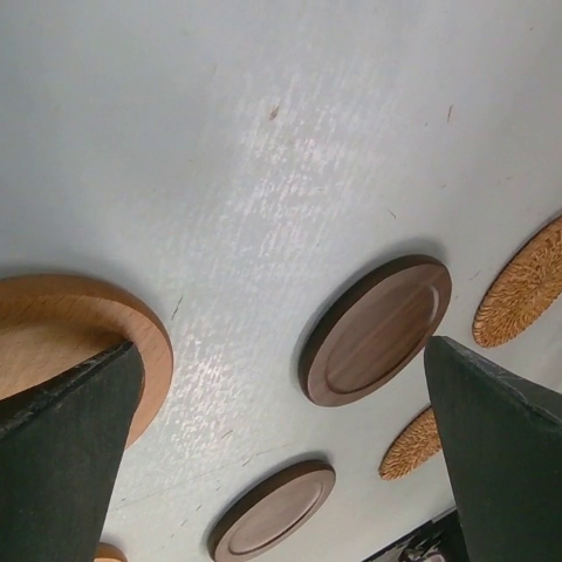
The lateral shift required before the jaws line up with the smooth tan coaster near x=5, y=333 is 6.8 centimetres to the left.
